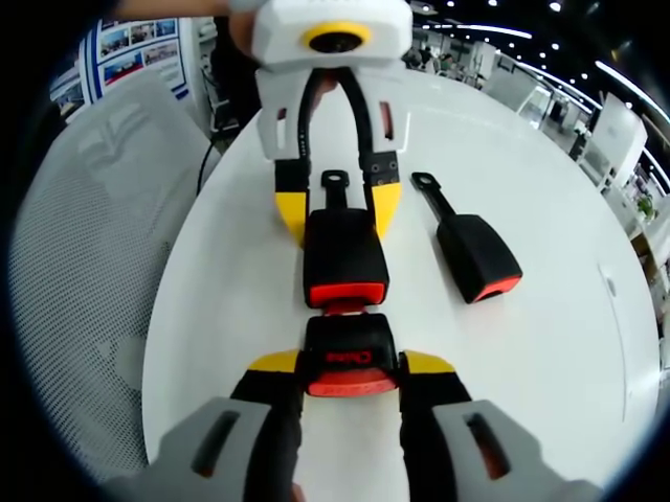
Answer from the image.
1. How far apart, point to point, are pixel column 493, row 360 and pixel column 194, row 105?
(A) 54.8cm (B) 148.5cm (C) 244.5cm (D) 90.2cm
(C)
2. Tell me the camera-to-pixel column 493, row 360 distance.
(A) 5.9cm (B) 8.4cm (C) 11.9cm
(C)
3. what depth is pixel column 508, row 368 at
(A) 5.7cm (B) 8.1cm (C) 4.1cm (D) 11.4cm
(D)
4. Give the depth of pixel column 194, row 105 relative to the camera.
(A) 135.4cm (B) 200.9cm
(A)
